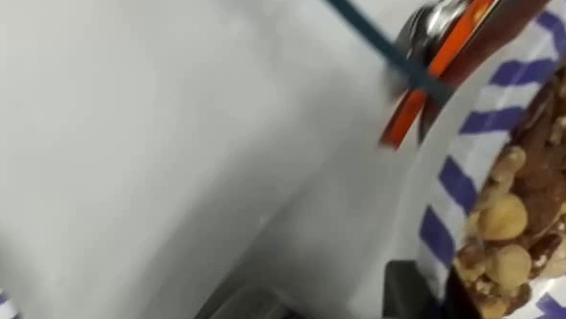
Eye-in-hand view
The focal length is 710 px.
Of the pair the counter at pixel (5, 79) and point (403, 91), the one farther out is point (403, 91).
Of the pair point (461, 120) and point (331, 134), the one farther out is point (331, 134).
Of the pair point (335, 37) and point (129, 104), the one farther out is point (335, 37).
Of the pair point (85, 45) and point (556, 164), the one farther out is point (85, 45).
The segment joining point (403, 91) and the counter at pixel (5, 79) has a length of 248 mm.
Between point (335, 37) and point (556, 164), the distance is 199 mm.
